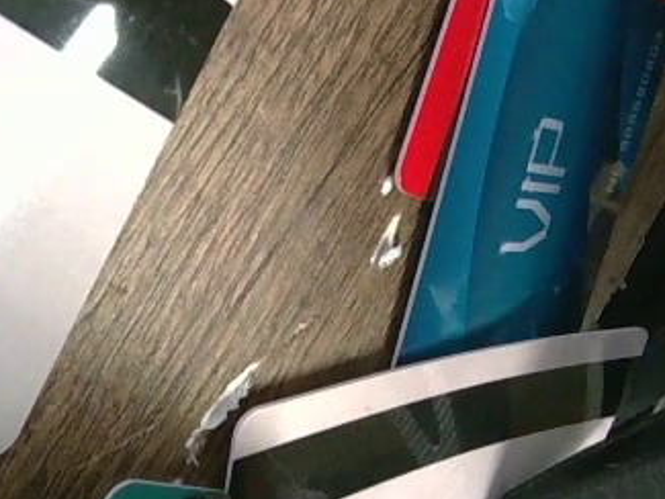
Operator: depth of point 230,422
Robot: roughly 9.4cm
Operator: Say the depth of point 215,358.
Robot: roughly 8.9cm
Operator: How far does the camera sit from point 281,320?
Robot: roughly 9.5cm
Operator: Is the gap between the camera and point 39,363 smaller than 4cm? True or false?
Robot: false
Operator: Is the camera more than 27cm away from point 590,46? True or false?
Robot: false
